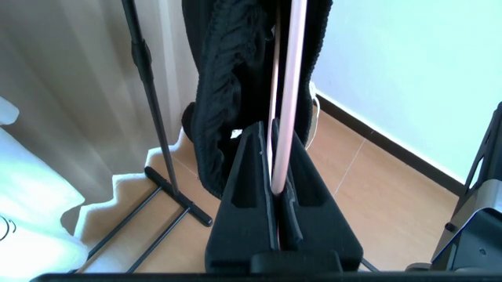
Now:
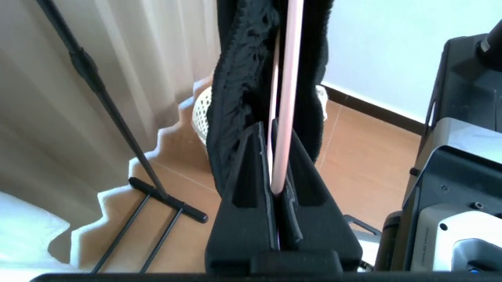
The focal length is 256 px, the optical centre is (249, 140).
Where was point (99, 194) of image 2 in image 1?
[114, 176]
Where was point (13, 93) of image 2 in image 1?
[67, 67]
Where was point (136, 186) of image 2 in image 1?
[149, 176]
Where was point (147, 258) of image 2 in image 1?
[147, 249]
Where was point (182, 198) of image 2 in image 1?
[192, 198]
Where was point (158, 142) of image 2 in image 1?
[179, 137]
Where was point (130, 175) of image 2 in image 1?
[147, 164]
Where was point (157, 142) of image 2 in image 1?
[178, 138]
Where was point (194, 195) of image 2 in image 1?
[203, 197]
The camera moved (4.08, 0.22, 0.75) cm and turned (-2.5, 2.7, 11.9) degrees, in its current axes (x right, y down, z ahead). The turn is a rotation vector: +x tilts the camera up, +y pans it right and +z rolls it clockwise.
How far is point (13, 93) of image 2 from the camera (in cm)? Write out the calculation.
In image 1: (67, 67)
Lens distortion: small
Corrected for the turn = (67, 67) rotated by (2.5, -2.7, -11.9) degrees = (33, 94)
Shift in x = 33 − 13 = 20 px
Pixels from centre = 33 − 249 = -216 px
Depth = (focal length × move right − pixels from centre × move ahead) ÷ shift = (256 × 4.08 − (-216) × 0.75) ÷ 20 = (1044.48 − (-162)) ÷ 20 = 1206.48 ÷ 20 = 60.3 cm
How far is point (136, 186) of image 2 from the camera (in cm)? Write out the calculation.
In image 1: (149, 176)
Lens distortion: small
Corrected for the turn = (149, 176) rotated by (2.5, -2.7, -11.9) degrees = (144, 187)
Shift in x = 144 − 136 = 8 px, too small to triangulate
Depth by eye ≈ 117.4 cm
